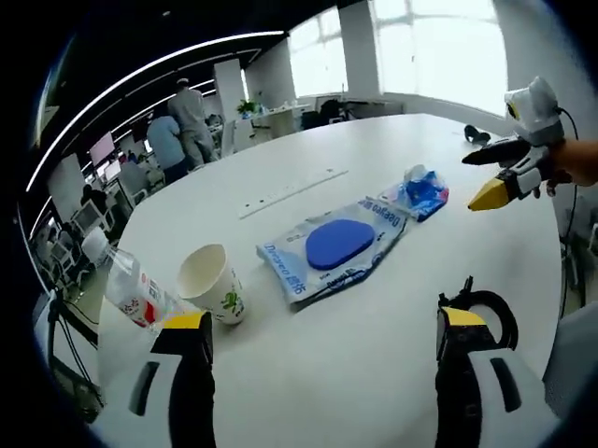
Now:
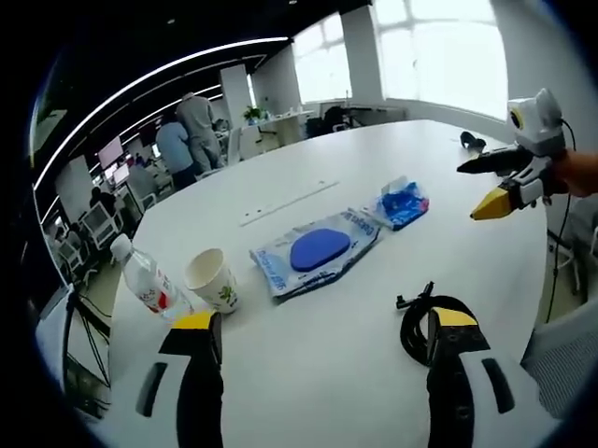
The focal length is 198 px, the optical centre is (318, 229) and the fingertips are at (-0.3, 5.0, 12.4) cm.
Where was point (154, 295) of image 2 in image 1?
[138, 306]
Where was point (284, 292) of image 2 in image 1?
[304, 296]
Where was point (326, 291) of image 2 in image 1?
[353, 292]
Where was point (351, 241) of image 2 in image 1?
[376, 233]
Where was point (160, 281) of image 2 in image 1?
[145, 288]
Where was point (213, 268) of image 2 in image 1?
[214, 270]
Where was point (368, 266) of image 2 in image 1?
[397, 261]
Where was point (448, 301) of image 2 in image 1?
[489, 296]
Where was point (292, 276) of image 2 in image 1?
[312, 276]
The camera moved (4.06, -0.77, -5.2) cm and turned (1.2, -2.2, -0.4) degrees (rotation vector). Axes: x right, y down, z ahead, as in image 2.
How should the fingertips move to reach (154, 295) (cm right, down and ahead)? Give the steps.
Match in image 1: (138, 306)
Lens distortion: too large to triangulate
Depth ≈ 18.5 cm
Right of the camera ≈ -21.8 cm
Down from the camera ≈ 8.7 cm
Offset = (right, down, depth) − fingertips = (-21.8, 8.7, 18.5) − (-0.3, 5.0, 12.4) = (-21.5, 3.7, 6.1) cm
Between the fingers? no
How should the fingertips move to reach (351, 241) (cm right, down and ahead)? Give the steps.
Match in image 1: (376, 233)
Lens distortion: small
With the camera's turn undone = (376, 233) rotated by (-1.2, 2.2, 0.4) degrees = (384, 238)
Parallax in x = 384 − 351 = 33 px
Pixels from centre = 384 − 318 = 66 px
Depth = (focal length × move right − pixels from centre × move ahead) / parallax = (198 × 4.06 − 66 × (-5.2)) / 33 = (803.88 − (-343.2)) / 33 = 1147.08 / 33 = 34.8 cm
Right of the camera = (x − centre x) × depth / focal length = (351 − 318) × 34.8 / 198 = 5.8 cm
Down from the camera = (y − centre y) × depth / focal length = (241 − 229) × 34.8 / 198 = 2.1 cm
Offset = (right, down, depth) − fingertips = (5.8, 2.1, 34.8) − (-0.3, 5.0, 12.4) = (6.1, -2.9, 22.4) cm
Between the fingers? no
